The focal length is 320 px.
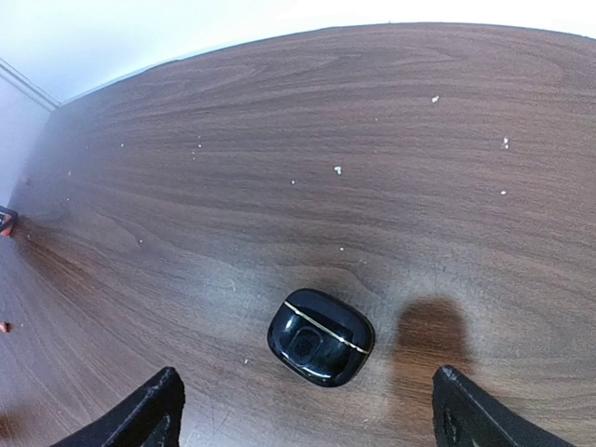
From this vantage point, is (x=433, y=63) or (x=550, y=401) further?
(x=433, y=63)

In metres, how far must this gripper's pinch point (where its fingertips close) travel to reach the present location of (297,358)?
0.059

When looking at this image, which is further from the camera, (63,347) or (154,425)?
(63,347)

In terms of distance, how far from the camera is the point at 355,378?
15.5 centimetres

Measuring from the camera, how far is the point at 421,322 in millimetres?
154

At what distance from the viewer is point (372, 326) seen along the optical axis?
0.159 metres

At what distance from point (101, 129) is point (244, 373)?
403 mm

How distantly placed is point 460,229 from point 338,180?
0.273 feet

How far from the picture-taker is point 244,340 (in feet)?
0.614

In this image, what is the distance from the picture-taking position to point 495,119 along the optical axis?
6.96 inches

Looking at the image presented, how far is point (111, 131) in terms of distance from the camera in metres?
0.365

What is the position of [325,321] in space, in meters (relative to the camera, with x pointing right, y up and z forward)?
(0.011, -0.050, 0.151)

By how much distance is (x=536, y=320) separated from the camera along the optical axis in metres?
0.129

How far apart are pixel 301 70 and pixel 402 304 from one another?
21.2 centimetres

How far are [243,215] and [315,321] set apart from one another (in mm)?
101

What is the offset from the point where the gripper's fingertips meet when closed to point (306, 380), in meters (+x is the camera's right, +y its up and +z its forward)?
(0.001, -0.036, 0.072)

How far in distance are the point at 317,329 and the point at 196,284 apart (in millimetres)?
107

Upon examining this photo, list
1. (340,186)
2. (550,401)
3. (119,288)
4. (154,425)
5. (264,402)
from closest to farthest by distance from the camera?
(154,425)
(550,401)
(264,402)
(340,186)
(119,288)

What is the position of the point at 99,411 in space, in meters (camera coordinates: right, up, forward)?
(-0.185, -0.172, 0.209)

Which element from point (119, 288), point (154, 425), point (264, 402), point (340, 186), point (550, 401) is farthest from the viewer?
point (119, 288)

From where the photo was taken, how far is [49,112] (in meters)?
0.614

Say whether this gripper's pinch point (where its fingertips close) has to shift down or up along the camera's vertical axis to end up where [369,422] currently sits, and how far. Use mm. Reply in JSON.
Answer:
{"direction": "down", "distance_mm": 53}

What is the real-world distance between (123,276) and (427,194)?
0.256 m

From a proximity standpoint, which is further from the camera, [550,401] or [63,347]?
[63,347]

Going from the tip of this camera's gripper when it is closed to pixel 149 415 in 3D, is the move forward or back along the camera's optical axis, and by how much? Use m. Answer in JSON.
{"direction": "back", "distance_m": 0.023}

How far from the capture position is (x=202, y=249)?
225mm

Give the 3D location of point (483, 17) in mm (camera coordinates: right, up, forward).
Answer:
(165, 186, 213)
